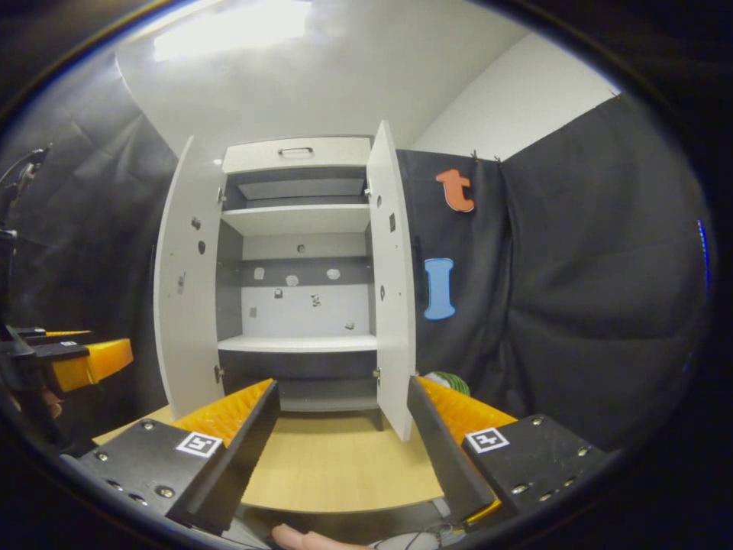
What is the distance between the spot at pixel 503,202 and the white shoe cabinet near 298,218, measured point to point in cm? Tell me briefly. Roughly 108.4 centimetres in a straight line.
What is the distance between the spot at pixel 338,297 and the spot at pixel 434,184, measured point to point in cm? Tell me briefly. Roughly 82.0 centimetres in a straight line.
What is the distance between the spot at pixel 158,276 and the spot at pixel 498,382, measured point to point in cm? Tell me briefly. Roughly 152.7 centimetres in a straight line.
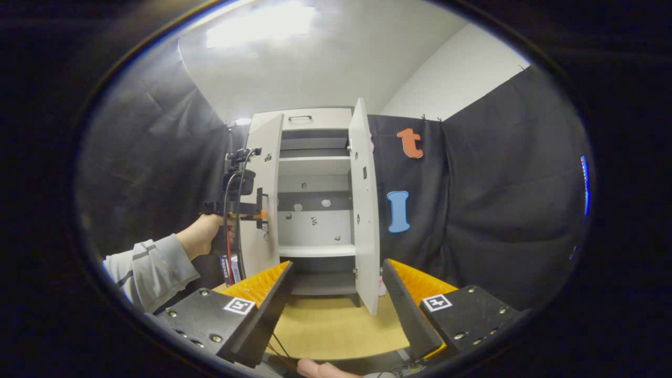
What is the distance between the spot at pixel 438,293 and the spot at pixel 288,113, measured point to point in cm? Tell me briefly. Roughly 89.8 centimetres in a straight line.
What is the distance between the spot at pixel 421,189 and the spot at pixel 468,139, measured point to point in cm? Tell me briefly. Roughly 57.7 centimetres in a straight line.
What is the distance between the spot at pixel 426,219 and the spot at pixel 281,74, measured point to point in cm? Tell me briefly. Roughly 235.8 centimetres in a straight line.
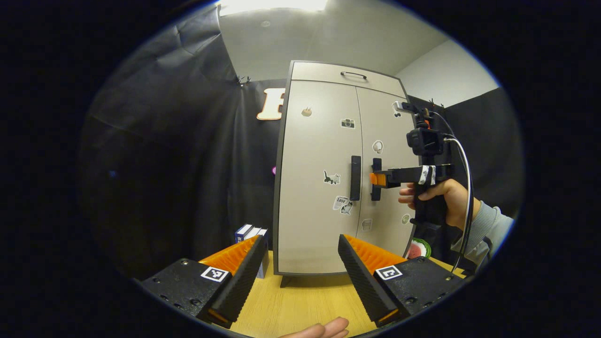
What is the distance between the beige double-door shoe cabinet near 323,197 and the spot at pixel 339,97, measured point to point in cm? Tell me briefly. Roughly 37.7 centimetres in a straight line.
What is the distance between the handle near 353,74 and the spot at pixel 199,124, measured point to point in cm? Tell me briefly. Roughly 68.4 centimetres in a straight line.
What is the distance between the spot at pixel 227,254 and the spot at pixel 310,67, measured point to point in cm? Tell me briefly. Roughly 66.5 centimetres in a straight line.
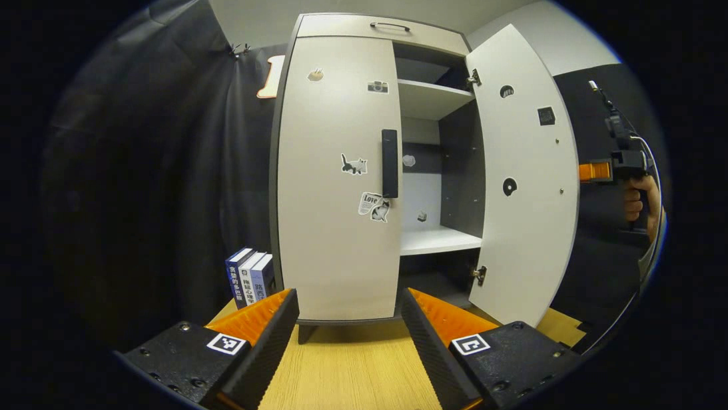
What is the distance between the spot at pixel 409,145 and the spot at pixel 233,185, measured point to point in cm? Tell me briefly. Roughly 70.5 centimetres in a straight line.
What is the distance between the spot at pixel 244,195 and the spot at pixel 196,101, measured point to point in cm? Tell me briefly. Roughly 47.2 centimetres in a straight line.
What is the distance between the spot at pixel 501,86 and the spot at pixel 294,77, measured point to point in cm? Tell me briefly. Roughly 44.6 centimetres in a straight line.
